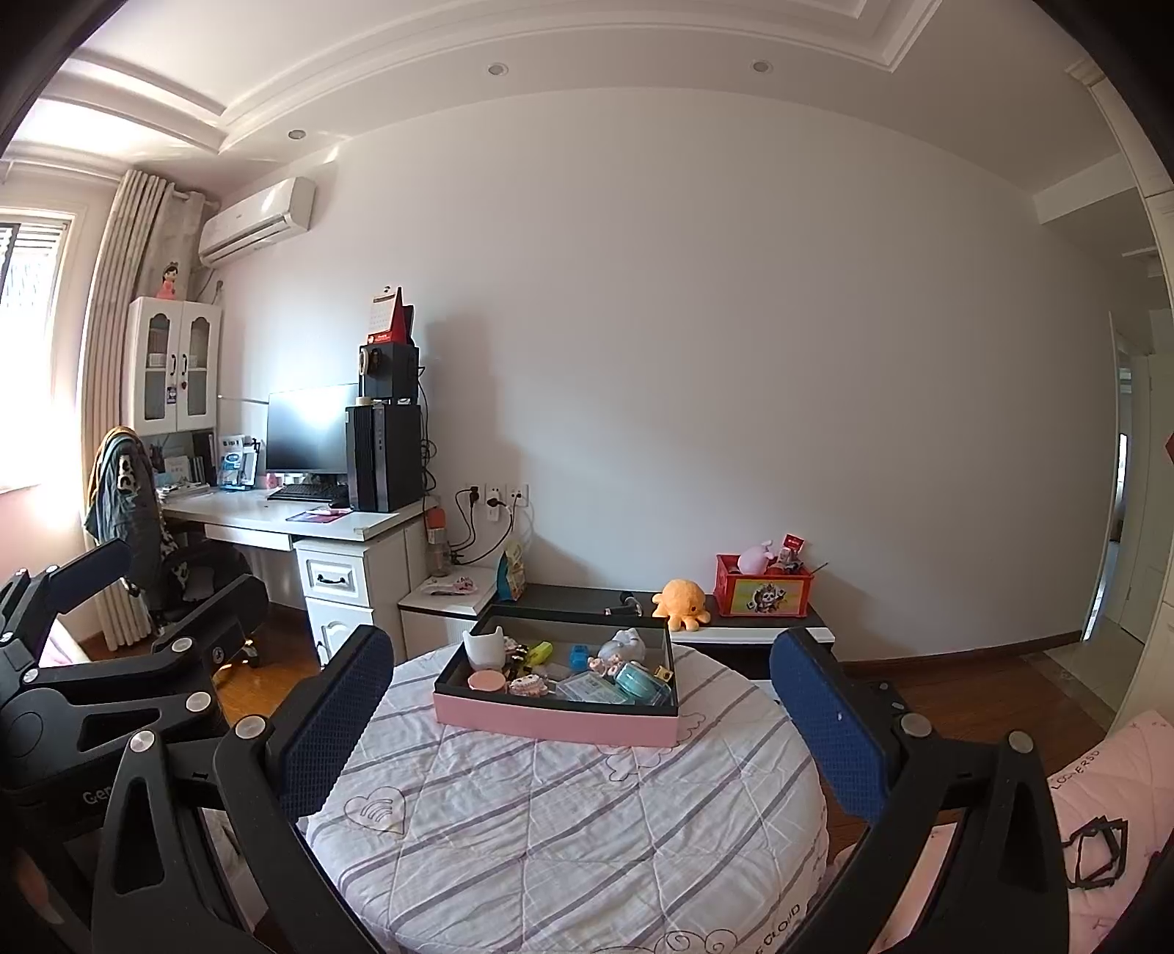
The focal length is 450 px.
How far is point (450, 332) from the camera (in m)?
1.651
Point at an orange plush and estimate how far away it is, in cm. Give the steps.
Location: (682, 601)
Opposite edges: (681, 579), (681, 627)
Span in pixels = 627 - 579 = 48 px
Real span: about 15.9 cm
Depth = focal length * real span / span in pixels = 450 * 15.9 / 48 = 149.1 cm
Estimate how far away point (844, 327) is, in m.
1.447
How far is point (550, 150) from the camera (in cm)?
147.1
